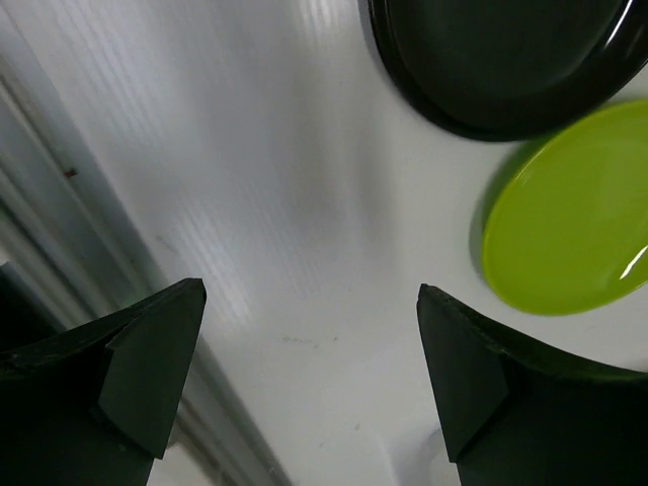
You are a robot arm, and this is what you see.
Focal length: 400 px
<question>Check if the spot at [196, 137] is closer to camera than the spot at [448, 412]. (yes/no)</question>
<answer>No.</answer>
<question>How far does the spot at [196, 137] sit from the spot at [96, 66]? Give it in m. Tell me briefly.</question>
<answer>Straight line: 0.05 metres.</answer>
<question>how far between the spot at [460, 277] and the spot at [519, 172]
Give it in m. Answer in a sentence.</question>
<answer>It comes to 0.08 metres.</answer>
